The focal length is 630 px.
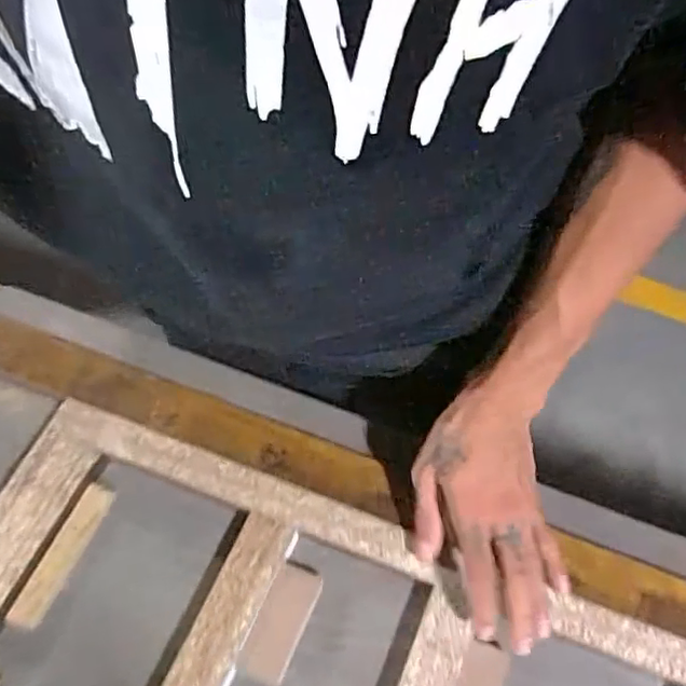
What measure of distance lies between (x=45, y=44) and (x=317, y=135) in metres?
0.101

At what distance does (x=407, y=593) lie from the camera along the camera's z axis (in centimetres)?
43.9

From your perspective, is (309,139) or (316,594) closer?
(309,139)

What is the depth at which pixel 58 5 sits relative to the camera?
9.35 inches

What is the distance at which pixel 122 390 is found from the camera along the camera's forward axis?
529 millimetres

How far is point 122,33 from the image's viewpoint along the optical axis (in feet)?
0.794

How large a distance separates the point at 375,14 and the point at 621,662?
412mm

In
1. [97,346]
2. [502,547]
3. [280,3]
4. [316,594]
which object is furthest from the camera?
[97,346]

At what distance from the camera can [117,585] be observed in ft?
1.468

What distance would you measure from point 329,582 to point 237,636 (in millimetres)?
77

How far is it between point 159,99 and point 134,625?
352 mm

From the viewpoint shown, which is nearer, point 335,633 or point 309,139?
point 309,139

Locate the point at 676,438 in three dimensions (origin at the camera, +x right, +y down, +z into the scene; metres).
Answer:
(0.687, 0.203, 1.228)

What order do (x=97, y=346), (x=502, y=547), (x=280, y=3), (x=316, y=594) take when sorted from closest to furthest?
(x=280, y=3), (x=502, y=547), (x=316, y=594), (x=97, y=346)

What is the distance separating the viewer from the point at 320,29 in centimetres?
23.0

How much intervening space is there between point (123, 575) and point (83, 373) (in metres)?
0.176

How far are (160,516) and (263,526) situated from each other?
8.8 cm

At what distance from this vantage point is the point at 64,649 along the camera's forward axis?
1.376 feet

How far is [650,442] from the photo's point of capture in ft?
4.096

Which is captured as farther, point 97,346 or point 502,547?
point 97,346

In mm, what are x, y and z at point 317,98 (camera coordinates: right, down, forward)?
(-8, -88, 257)

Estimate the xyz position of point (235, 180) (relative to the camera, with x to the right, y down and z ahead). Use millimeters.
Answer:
(-45, -66, 294)

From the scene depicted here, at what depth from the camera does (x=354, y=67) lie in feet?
0.798
